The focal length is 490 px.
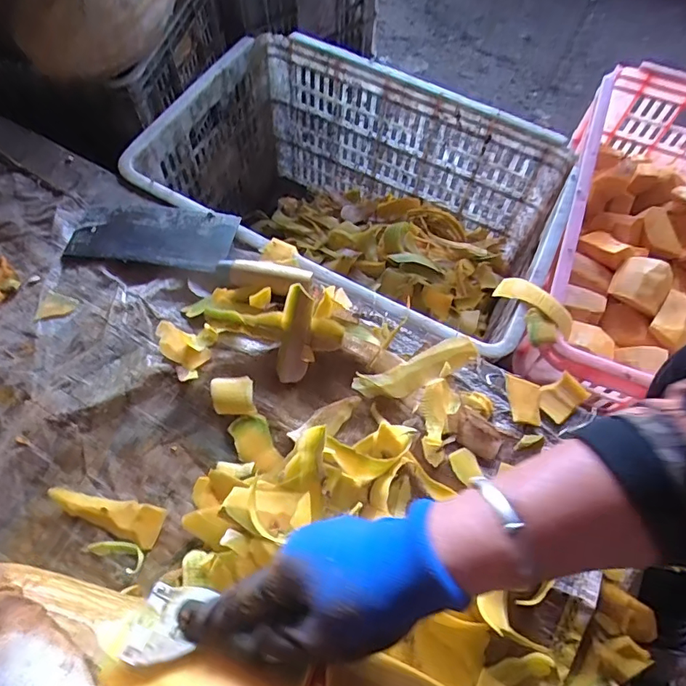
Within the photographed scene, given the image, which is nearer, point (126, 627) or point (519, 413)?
point (126, 627)

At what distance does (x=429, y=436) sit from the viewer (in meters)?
0.434

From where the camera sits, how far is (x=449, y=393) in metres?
0.453

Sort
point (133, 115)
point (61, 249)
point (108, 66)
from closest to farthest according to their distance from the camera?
point (61, 249) → point (108, 66) → point (133, 115)

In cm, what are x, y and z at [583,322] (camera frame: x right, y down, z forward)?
(30.8, -2.7, 62.4)

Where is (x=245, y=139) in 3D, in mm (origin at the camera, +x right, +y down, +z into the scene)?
(-160, -337, 804)

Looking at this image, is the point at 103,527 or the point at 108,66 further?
the point at 108,66

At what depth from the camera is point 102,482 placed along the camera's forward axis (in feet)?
1.364

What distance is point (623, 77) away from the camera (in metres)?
0.682

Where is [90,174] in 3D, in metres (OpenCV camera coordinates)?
(-0.296, -0.197, 0.571)

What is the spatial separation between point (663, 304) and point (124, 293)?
25.64 inches

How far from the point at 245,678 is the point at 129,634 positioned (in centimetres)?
8.3

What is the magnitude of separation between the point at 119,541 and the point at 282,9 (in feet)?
2.956

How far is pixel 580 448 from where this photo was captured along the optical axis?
28.2 centimetres

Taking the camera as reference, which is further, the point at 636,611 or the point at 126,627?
the point at 636,611

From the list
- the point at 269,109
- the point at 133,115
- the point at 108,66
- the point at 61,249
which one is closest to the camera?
the point at 61,249

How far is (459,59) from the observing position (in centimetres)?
109.4

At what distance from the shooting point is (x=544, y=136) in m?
0.643

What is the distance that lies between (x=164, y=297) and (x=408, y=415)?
10.71 inches

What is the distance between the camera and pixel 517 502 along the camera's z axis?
0.269 meters

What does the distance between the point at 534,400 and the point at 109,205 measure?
498mm

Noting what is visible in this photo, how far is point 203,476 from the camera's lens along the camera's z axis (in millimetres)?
424

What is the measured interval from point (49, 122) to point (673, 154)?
38.28 inches
